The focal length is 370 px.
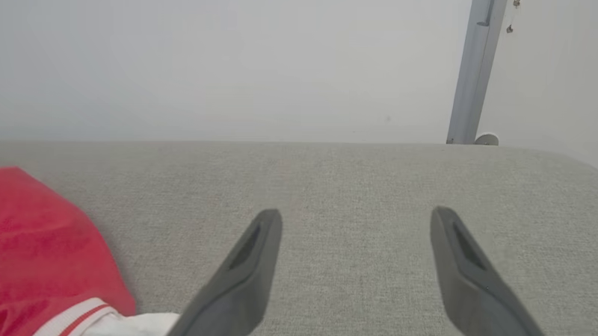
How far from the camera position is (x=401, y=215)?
0.303 meters

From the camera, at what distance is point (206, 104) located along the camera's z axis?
57.5 cm

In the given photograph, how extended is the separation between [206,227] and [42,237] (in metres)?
0.103

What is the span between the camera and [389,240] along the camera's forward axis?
10.96 inches

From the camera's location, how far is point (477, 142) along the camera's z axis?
24.14 inches

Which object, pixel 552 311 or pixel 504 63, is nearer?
pixel 552 311

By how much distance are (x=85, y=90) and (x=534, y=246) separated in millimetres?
606

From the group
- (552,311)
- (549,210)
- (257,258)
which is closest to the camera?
(257,258)

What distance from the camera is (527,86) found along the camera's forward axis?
54.9 cm

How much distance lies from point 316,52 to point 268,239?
0.468 m

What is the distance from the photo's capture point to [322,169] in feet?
1.206

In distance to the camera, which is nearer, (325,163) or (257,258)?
(257,258)

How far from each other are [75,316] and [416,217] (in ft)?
0.768

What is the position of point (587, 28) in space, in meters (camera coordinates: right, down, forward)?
(0.435, -0.212, 0.490)

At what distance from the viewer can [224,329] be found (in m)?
0.071

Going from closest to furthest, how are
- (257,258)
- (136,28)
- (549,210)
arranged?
(257,258) < (549,210) < (136,28)

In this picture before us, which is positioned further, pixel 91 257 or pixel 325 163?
pixel 325 163

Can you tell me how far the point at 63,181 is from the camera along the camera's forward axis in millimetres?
381

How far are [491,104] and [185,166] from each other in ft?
1.580

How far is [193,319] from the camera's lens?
0.070 meters

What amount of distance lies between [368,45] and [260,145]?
0.734 ft

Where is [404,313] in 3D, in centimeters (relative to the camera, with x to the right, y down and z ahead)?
(6.5, 9.2, 22.6)

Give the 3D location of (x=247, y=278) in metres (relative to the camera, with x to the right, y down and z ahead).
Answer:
(-0.010, 0.023, 0.079)
